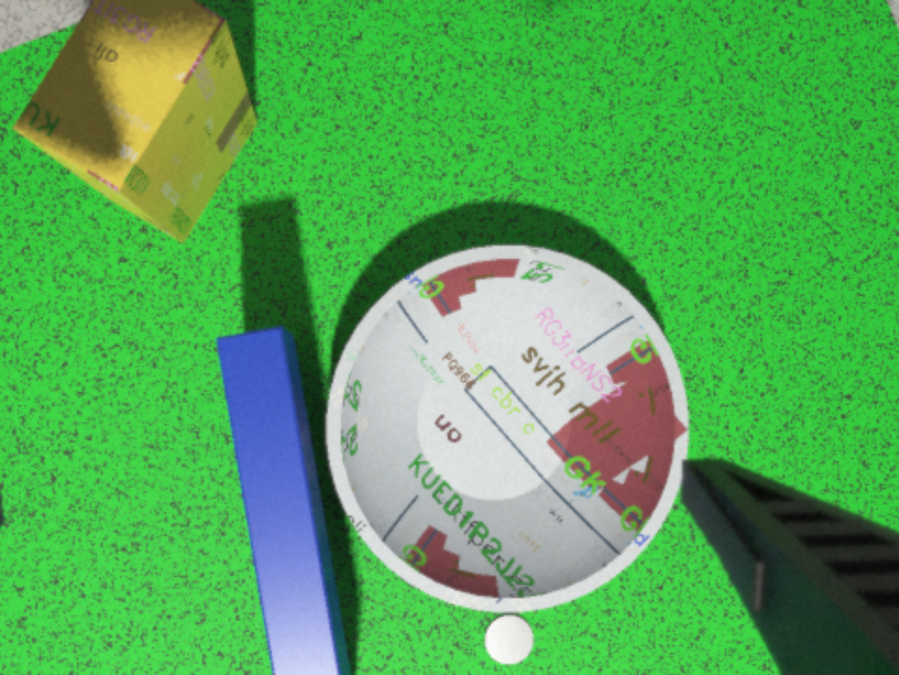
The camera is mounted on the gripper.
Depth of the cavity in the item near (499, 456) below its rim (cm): 3.4
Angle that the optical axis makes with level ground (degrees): 83
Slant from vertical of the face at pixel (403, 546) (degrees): 34
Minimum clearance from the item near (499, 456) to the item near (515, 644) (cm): 3.1
